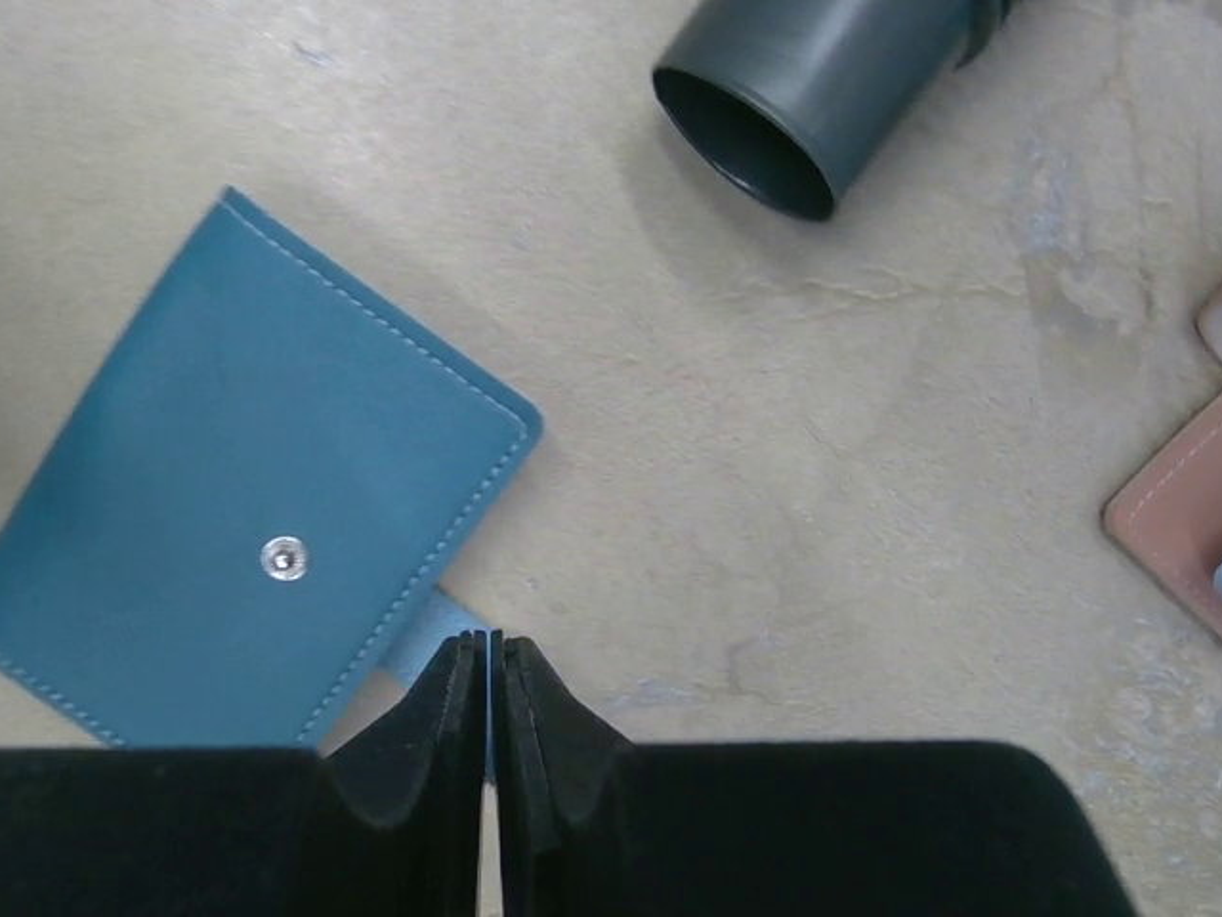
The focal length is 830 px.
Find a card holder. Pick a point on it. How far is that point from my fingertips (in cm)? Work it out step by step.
Where the fingertips would meet: at (486, 672), depth: about 14.6 cm
Card holder: at (291, 447), depth: about 15.7 cm
Ahead = object depth - fingertip depth = 15.7 - 14.6 = 1.1 cm
Right of the fingertips: about -3.7 cm
Down from the fingertips: about -4.0 cm
Total distance = sqrt(ahead^2 + right^2 + down^2) = sqrt(1.1^2 + (-3.7)^2 + (-4.0)^2) = 5.6 cm
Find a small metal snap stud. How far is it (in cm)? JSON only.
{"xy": [285, 558], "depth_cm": 15.9}
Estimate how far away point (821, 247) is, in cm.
17.1
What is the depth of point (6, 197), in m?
0.169
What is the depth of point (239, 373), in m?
0.155
